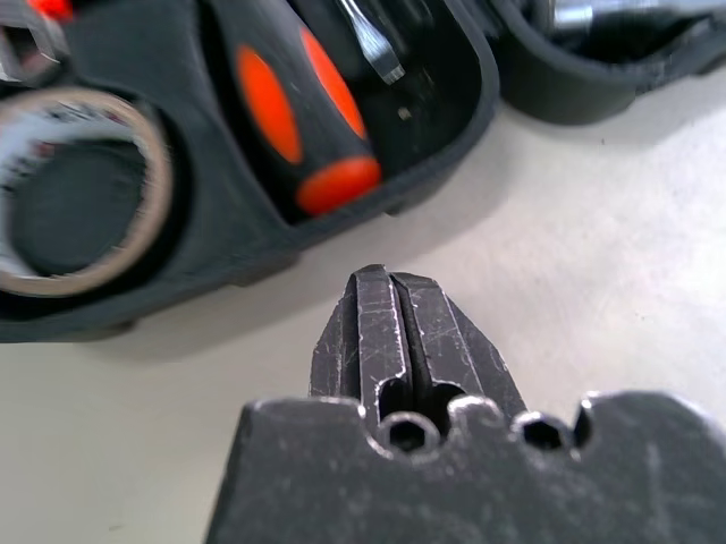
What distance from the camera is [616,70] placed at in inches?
4.63

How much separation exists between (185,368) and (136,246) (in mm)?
33

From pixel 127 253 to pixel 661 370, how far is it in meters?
0.14

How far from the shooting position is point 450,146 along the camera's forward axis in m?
0.11

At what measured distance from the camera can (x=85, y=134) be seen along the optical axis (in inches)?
4.77

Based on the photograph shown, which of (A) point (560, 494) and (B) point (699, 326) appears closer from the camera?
(A) point (560, 494)

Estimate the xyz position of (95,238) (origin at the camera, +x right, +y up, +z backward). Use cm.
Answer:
(-6.7, 0.8, -11.4)

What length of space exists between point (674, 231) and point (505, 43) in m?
0.07

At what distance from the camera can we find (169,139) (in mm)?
115

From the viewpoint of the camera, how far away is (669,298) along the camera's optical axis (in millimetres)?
118

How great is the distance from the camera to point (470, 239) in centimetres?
12.4

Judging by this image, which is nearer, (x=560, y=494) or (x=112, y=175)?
(x=560, y=494)

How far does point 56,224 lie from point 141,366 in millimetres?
43

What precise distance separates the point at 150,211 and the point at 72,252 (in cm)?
2.6

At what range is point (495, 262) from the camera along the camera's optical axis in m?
0.12

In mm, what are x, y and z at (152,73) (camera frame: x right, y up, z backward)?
(-55, 53, -119)

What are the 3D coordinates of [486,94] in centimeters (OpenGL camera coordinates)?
(3.1, 4.3, -11.1)

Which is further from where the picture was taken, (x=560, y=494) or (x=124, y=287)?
(x=124, y=287)

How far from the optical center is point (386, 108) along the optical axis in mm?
128

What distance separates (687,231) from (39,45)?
187mm

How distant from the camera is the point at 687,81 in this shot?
130 mm
